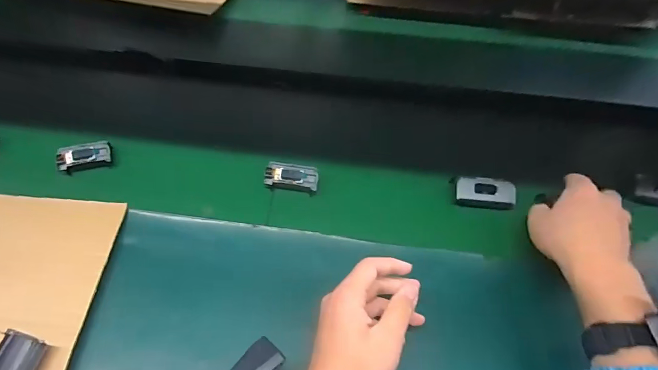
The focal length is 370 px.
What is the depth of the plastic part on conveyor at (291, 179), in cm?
49.8
